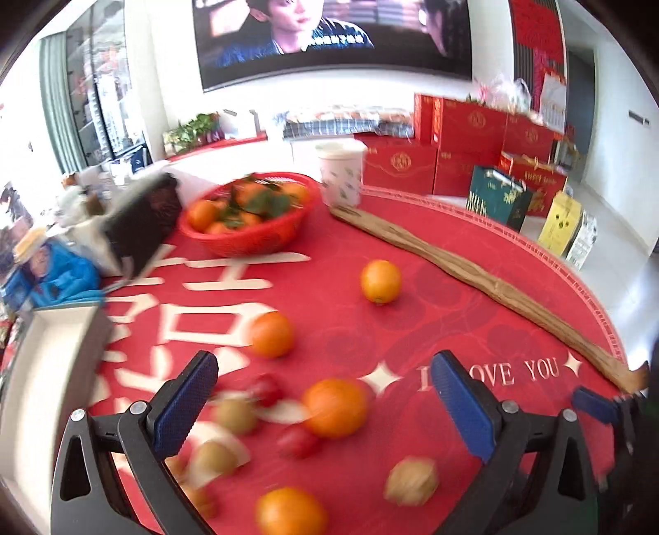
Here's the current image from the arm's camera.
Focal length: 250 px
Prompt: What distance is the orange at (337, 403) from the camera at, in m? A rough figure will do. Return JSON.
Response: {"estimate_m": 0.13}

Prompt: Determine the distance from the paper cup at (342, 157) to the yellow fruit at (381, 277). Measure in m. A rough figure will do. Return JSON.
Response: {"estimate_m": 0.17}

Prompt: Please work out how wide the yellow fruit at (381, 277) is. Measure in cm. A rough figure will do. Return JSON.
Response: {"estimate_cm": 3}

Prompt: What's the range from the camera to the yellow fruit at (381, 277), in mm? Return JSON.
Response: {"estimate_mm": 201}

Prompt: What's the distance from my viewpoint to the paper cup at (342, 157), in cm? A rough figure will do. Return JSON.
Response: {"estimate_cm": 28}

